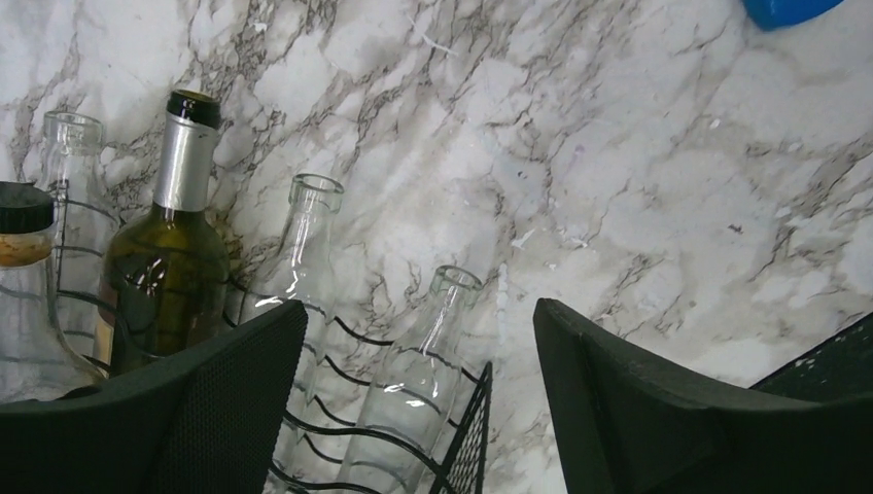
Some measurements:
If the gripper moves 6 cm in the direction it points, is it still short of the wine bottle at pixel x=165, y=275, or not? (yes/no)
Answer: yes
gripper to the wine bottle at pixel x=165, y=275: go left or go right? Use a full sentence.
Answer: The side of the gripper that the wine bottle at pixel x=165, y=275 is on is the left.
